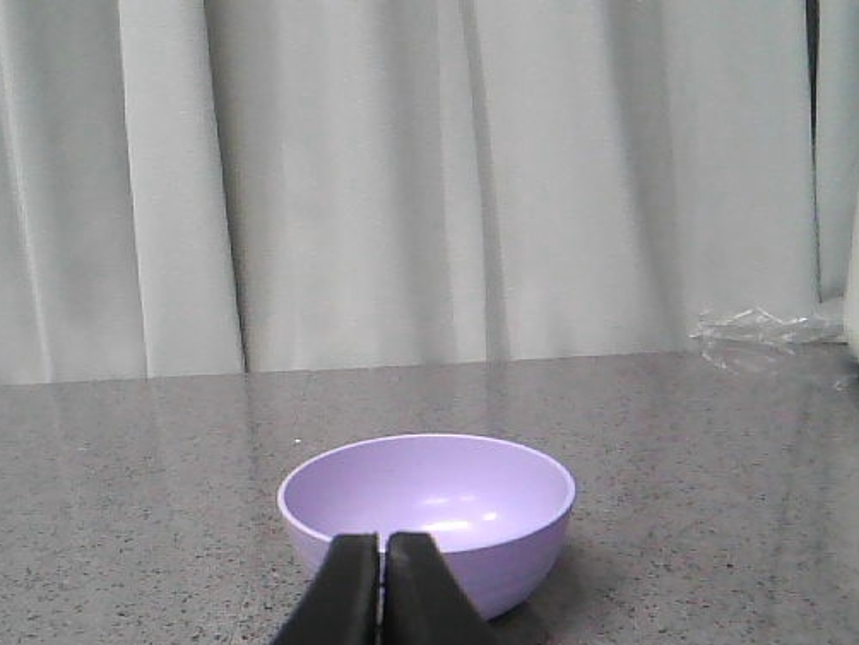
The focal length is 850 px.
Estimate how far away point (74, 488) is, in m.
0.562
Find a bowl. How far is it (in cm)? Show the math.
Pixel: (493, 500)
Endpoints: (291, 473), (560, 547)
Span in pixels = sqrt((560 - 291)^2 + (547 - 473)^2) = 279 px
True span: about 13.2 cm
Distance from the camera = focal length * true span / span in pixels = 850 * 13.2 / 279 = 40.2 cm
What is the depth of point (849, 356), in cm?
75.0
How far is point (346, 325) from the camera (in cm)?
82.4
